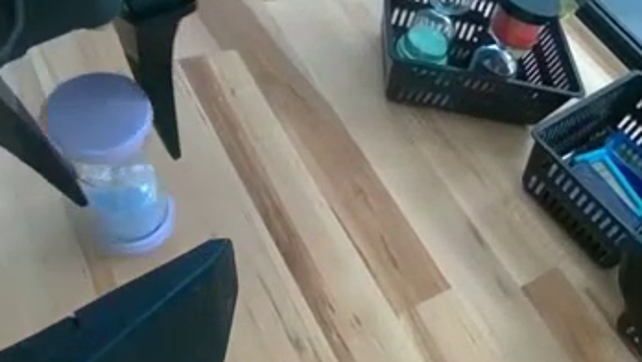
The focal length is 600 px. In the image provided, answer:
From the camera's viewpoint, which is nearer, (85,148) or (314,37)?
(85,148)

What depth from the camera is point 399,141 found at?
435 mm

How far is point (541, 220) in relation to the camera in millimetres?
418

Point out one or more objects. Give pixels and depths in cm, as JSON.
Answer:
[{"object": "pale blue lid", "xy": [98, 115], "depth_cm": 26.7}]

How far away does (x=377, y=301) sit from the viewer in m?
0.354

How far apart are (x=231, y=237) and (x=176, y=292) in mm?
279

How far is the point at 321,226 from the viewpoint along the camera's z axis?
37.8 centimetres

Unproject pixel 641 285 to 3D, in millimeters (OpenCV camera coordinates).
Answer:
(54, 18, 96)

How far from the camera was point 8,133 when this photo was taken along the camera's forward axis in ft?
0.830

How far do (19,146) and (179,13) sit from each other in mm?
86

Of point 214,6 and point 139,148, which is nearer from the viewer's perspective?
point 139,148

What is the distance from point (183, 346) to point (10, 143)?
204mm

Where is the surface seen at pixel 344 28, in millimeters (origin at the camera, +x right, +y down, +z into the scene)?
(21, -128, 496)

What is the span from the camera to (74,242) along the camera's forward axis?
339 millimetres

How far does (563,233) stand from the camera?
415mm

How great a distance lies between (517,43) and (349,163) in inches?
5.91

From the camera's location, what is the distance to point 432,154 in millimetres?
435

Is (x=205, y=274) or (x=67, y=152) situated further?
(x=67, y=152)
